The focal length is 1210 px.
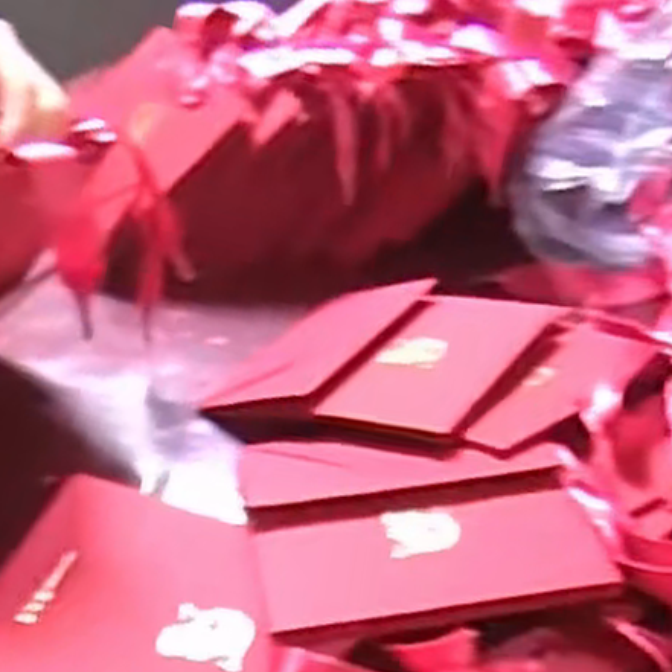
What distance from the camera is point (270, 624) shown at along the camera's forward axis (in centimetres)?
46.9

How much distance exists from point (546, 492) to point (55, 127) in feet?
0.884

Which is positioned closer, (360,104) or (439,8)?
(360,104)

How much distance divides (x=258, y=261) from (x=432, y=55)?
0.165 metres

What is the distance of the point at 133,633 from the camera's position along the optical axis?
46.2cm

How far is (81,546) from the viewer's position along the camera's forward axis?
0.498 meters

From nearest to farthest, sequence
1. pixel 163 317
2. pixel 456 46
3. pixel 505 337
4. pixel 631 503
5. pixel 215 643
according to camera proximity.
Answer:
pixel 215 643 < pixel 631 503 < pixel 505 337 < pixel 163 317 < pixel 456 46

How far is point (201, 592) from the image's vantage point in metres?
0.483

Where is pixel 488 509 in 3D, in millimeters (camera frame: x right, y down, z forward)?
(65, 75, 514)

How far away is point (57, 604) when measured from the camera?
46.9 centimetres

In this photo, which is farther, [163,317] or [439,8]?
[439,8]

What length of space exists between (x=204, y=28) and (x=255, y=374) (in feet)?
0.882

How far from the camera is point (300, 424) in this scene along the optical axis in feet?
1.910

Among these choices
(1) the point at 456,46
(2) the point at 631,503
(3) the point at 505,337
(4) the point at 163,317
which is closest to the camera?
(2) the point at 631,503

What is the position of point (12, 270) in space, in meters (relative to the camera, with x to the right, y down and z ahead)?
(-0.141, -0.028, 0.541)

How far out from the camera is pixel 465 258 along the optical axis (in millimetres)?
760

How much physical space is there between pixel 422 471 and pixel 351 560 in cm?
6.5

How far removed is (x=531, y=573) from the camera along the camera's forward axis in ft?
1.557

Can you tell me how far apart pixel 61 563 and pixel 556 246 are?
0.409 meters

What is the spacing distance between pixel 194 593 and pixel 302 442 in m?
0.112

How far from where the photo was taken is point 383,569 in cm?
48.9

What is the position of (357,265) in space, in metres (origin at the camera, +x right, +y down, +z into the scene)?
(0.013, -0.043, 0.754)

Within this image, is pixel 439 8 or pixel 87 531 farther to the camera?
pixel 439 8
